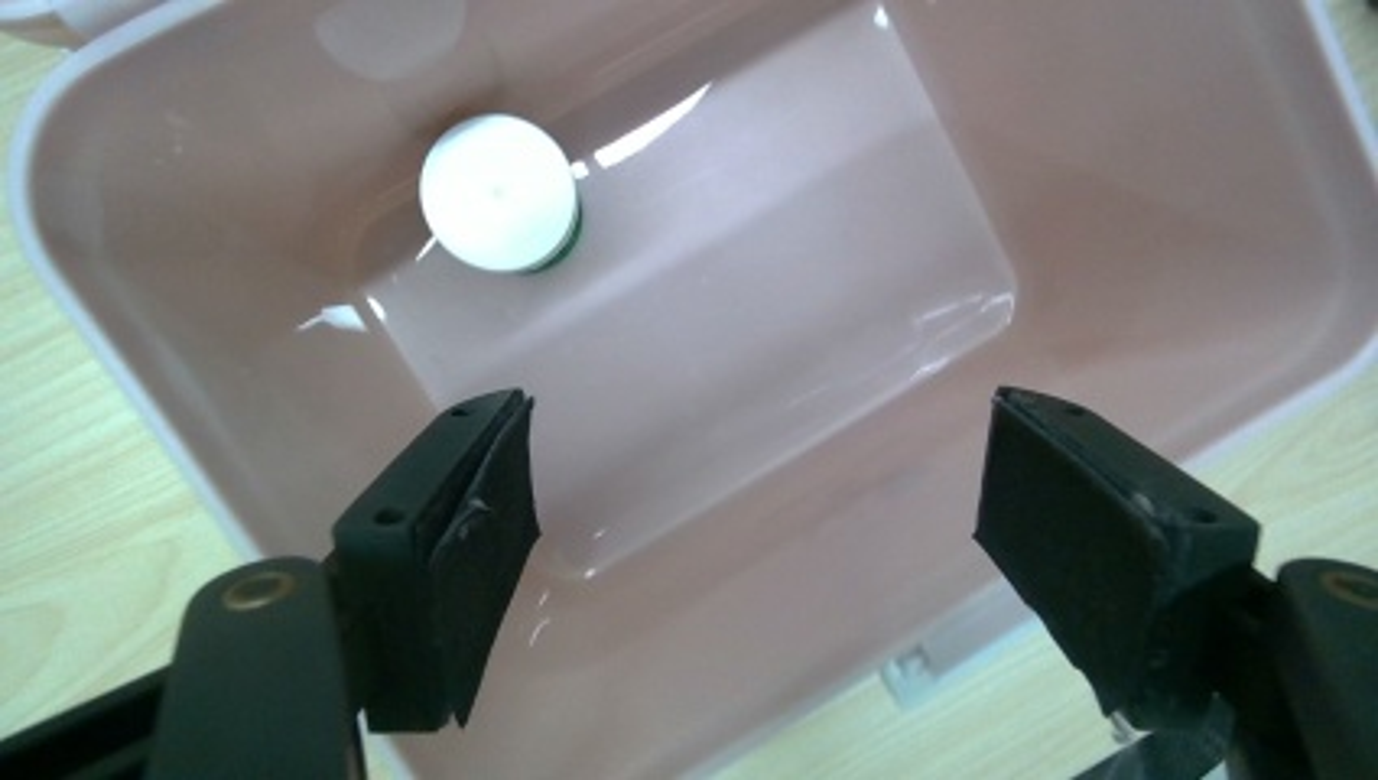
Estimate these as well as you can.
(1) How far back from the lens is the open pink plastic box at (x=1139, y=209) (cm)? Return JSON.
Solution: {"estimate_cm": 19.3}
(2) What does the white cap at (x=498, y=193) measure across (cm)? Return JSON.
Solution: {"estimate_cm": 4.0}
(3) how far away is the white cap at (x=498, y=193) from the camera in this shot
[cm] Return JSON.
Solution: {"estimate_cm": 18.4}
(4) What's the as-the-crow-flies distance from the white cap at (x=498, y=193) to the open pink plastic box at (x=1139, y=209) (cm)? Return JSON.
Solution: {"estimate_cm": 17.4}
